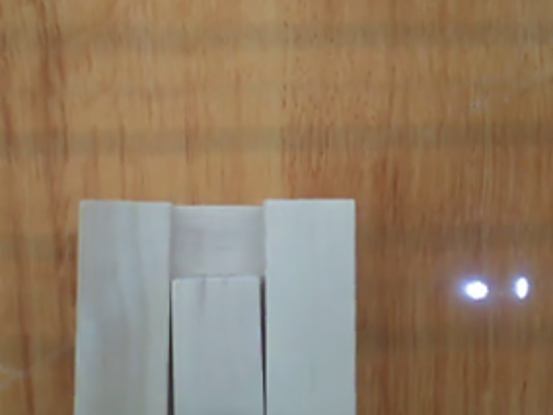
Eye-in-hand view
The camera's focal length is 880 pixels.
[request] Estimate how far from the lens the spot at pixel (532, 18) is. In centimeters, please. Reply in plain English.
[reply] Looks like 34.9 cm.
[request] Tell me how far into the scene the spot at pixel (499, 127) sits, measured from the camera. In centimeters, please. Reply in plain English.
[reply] 34.7 cm, roughly.
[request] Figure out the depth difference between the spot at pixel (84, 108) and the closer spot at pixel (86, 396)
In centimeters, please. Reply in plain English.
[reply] 10.1 cm more distance.
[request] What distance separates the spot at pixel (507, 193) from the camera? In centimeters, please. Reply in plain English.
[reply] I'd say 34.7 cm.
